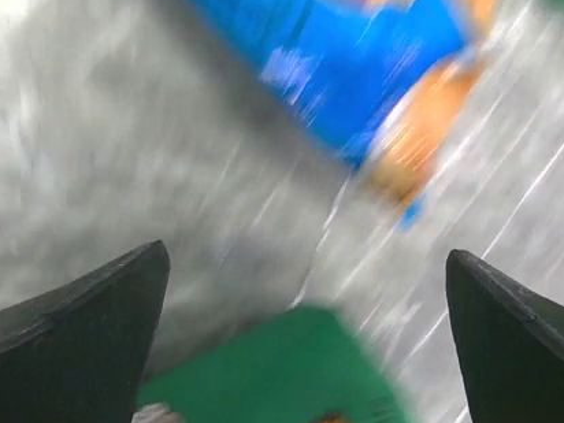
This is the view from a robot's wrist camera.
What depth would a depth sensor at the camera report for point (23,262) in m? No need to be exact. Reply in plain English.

That's 0.22 m.

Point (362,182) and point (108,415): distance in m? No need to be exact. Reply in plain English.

Straight line: 0.13 m.

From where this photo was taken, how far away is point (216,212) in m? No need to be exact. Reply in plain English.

The depth is 0.26 m.

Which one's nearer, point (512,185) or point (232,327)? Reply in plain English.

Should be point (232,327).

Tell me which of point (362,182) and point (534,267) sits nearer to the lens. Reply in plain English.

Point (362,182) is nearer.

